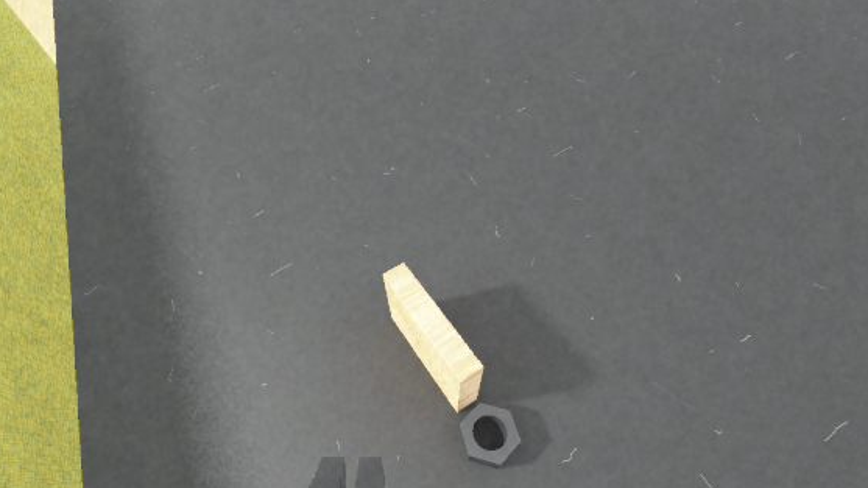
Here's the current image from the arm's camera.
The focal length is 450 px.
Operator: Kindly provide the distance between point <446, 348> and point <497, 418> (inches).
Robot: Around 2.9 in
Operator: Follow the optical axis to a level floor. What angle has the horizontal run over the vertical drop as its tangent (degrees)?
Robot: Around 35 degrees
